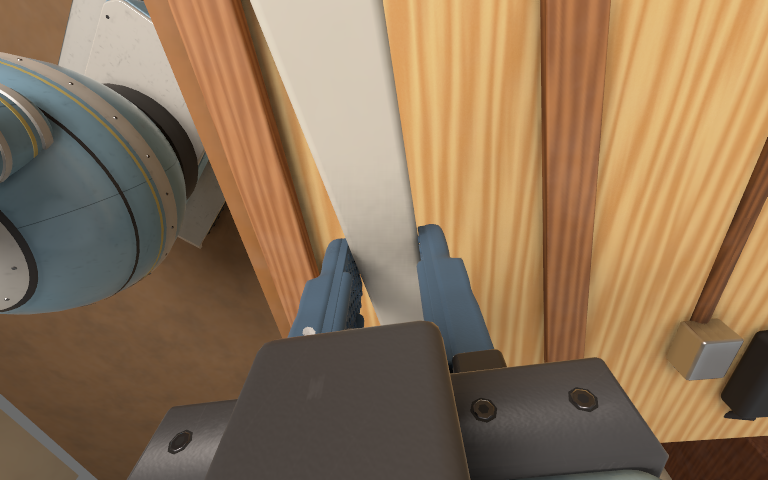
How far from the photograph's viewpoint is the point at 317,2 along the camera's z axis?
0.248 ft

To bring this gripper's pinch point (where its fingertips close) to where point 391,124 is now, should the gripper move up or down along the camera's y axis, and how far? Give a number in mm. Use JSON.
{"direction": "up", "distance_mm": 42}

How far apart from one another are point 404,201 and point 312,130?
0.136 ft

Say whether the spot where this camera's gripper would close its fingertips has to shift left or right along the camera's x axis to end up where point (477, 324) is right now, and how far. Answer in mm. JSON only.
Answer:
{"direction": "right", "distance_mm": 24}

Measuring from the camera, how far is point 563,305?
0.506 metres

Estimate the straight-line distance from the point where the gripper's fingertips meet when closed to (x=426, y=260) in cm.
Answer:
3.6

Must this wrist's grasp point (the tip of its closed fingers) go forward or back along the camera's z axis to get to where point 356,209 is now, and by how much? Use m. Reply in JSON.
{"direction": "back", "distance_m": 0.033}

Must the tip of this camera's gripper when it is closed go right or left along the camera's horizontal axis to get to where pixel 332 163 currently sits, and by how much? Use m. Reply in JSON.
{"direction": "left", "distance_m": 0.019}

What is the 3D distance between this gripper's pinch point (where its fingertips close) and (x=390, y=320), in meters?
0.051

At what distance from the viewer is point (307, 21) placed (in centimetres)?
7.8

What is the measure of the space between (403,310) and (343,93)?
12.4cm

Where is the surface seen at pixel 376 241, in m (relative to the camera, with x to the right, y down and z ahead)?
(-0.003, 0.001, 0.139)

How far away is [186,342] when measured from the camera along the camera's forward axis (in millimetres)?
1684

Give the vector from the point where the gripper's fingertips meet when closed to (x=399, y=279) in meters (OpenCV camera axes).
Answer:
(0.005, 0.011, 0.003)

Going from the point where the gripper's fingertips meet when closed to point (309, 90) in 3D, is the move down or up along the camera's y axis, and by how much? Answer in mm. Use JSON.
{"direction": "up", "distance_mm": 48}

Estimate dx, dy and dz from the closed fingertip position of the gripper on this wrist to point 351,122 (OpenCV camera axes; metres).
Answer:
(-0.012, -0.042, -0.060)

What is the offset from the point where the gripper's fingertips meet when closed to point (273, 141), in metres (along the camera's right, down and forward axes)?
(-0.126, -0.118, 0.218)

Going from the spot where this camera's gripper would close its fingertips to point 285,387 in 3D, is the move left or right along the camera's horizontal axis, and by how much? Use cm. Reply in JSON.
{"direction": "left", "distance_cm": 1.6}

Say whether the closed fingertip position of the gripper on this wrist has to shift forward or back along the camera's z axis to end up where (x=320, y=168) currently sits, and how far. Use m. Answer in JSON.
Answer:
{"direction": "back", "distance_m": 0.048}

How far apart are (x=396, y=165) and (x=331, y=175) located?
0.072ft
